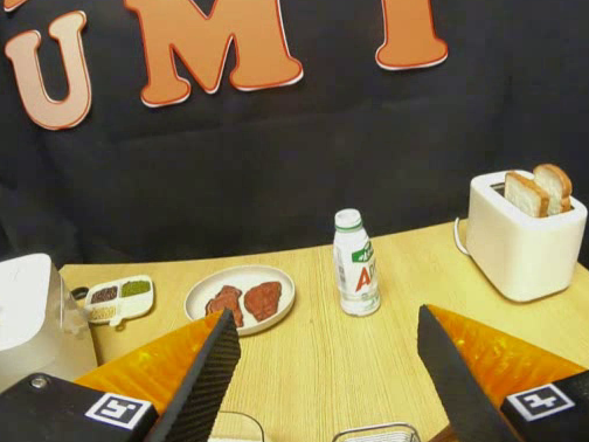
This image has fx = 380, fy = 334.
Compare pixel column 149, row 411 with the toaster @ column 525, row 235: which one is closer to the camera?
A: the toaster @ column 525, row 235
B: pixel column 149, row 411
B
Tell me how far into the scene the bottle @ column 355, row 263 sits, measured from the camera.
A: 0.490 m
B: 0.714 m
A
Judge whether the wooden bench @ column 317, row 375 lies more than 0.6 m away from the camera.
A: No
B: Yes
A
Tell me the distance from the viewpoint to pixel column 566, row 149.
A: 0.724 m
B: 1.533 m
A
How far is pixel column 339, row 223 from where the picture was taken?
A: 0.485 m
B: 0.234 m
A
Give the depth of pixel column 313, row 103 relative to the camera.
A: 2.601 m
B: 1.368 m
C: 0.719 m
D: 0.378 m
C
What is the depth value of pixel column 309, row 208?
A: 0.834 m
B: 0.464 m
A
